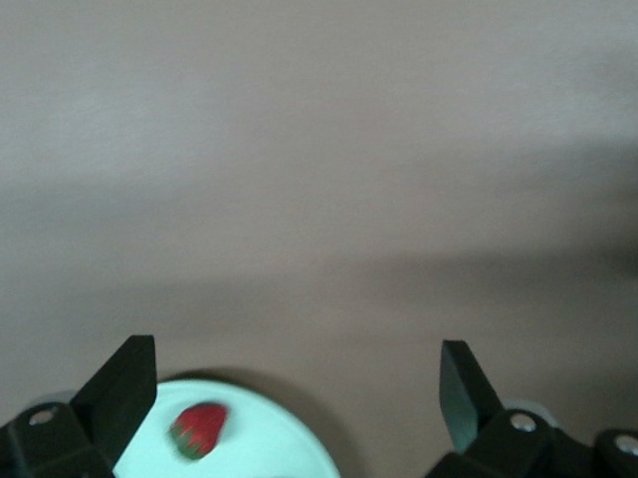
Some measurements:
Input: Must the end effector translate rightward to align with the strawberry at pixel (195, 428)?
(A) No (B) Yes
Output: (A)
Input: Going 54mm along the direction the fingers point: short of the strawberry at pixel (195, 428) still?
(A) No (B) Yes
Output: (B)
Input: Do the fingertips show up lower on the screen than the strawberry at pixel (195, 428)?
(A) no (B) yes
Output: (A)
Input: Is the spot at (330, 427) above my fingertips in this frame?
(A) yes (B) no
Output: (B)
